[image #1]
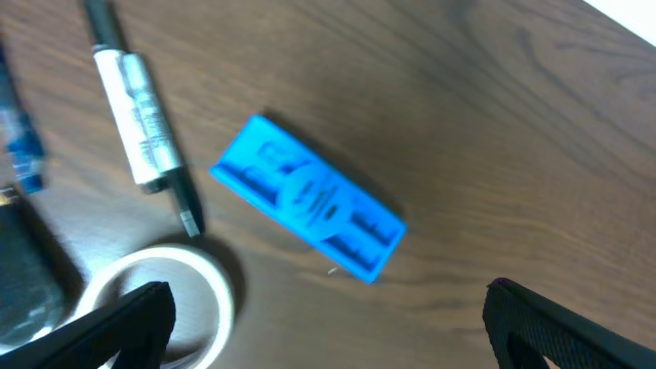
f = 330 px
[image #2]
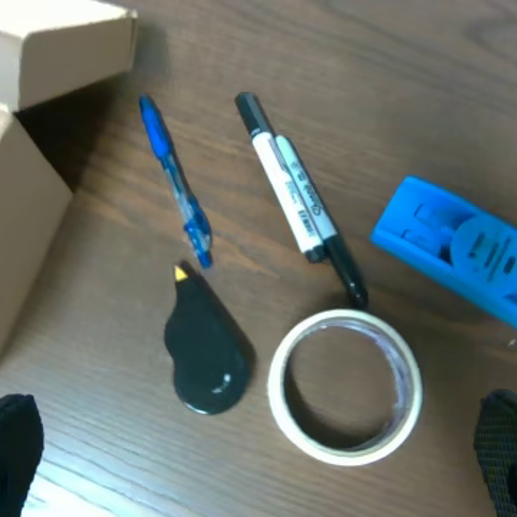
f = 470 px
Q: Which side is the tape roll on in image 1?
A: left
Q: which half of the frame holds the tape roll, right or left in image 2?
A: right
